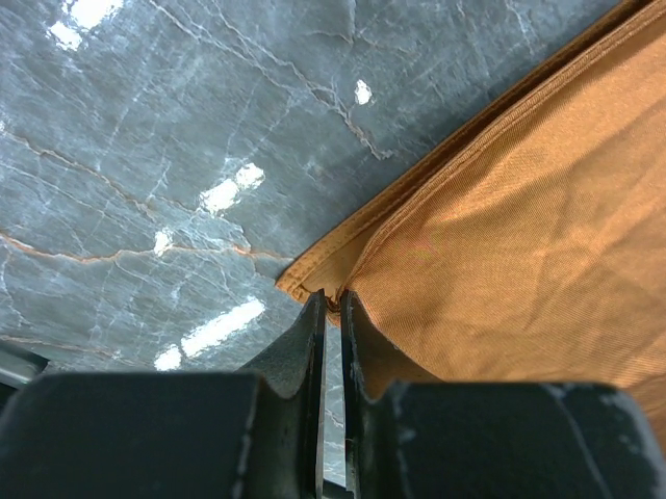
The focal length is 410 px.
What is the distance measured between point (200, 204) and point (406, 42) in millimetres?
88

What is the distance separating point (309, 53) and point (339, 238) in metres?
0.069

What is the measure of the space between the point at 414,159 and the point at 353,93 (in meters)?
0.033

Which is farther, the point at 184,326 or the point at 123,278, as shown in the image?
the point at 184,326

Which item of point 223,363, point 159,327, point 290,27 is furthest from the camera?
point 223,363

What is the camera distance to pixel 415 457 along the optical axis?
30 mm

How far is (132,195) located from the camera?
0.467ft

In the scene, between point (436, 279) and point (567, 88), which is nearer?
point (567, 88)

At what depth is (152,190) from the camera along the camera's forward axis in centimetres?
14.2

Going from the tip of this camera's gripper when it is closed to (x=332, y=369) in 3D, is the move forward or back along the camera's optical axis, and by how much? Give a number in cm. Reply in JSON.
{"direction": "back", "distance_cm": 5.8}

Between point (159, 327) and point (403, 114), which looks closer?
point (403, 114)

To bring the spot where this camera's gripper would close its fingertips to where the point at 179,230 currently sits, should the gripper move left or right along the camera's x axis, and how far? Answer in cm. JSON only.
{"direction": "left", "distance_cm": 5.9}

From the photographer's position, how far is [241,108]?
0.126 m

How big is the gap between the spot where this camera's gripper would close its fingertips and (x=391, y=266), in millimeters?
36

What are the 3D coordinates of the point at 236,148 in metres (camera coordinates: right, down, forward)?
(-0.034, -0.034, 0.135)

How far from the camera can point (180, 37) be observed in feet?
0.365

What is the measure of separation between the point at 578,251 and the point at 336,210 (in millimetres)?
113

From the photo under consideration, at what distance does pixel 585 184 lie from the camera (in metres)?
0.158

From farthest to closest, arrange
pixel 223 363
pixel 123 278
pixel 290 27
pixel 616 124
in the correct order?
pixel 223 363 → pixel 123 278 → pixel 616 124 → pixel 290 27

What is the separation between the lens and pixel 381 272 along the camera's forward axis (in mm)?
174

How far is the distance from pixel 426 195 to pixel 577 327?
13.5cm

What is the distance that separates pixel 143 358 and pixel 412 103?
0.573 feet

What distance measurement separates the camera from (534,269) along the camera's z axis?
18.5cm

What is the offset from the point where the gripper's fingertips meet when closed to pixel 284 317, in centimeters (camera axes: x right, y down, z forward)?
(-2.4, 1.3, 4.4)

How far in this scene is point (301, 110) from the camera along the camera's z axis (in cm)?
12.8

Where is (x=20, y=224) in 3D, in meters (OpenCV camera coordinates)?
(-0.115, -0.010, 0.145)

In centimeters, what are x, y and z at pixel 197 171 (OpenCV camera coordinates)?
(-4.8, -2.7, 13.9)
